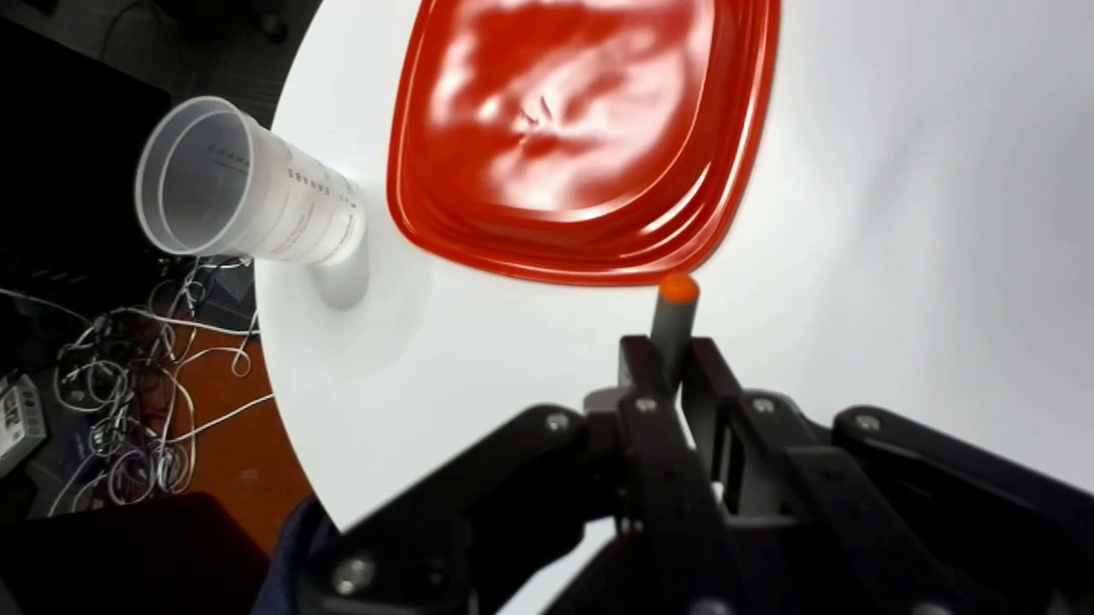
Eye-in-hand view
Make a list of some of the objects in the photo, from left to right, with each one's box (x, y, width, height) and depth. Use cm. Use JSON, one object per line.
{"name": "white cable", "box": [89, 417, 34, 41], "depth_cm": 159.7}
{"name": "clear plastic cup", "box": [135, 97, 231, 168], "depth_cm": 40.5}
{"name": "white cable", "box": [160, 444, 33, 49], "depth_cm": 149.8}
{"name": "red plastic plate", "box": [388, 0, 391, 285], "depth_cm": 36.6}

